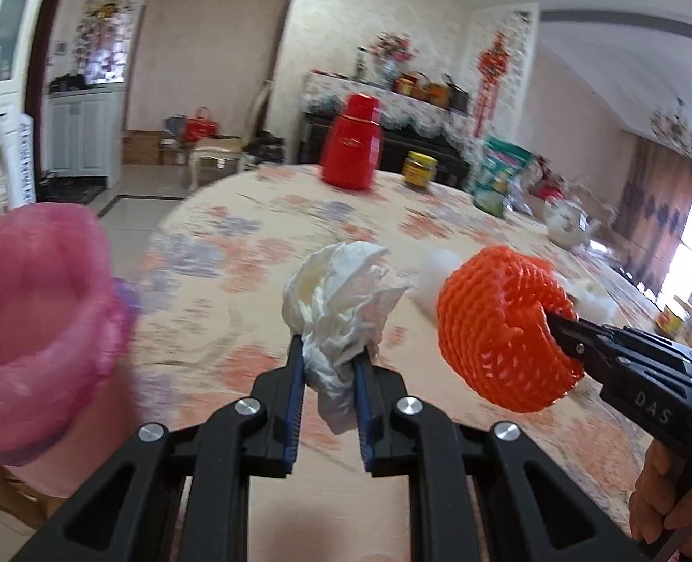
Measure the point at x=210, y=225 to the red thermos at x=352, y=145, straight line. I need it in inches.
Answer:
16.6 inches
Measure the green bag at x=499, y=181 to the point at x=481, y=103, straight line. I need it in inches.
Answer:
84.6 inches
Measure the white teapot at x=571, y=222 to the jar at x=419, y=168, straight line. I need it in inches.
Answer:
20.5 inches
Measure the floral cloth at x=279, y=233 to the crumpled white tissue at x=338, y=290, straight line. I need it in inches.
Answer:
13.9 inches
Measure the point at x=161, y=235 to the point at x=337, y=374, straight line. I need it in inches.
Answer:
13.9 inches
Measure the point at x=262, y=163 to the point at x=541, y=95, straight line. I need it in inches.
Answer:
135.2 inches
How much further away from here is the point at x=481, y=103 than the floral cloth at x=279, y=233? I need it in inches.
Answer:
77.2 inches
